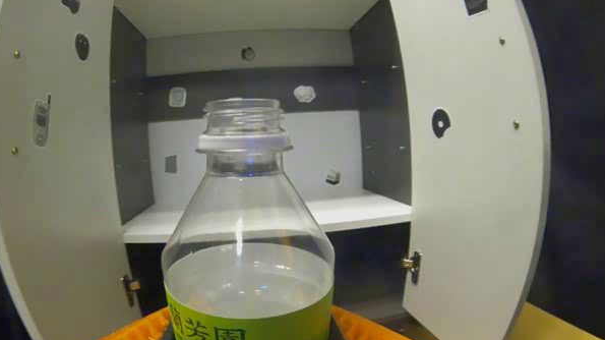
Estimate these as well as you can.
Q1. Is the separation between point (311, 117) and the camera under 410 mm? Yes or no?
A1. no

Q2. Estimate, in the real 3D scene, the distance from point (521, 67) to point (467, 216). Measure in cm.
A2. about 21.6 cm

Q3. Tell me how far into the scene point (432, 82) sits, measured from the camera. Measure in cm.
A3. about 42.7 cm

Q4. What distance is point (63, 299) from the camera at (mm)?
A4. about 241 mm

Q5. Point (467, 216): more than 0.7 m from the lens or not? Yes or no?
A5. no

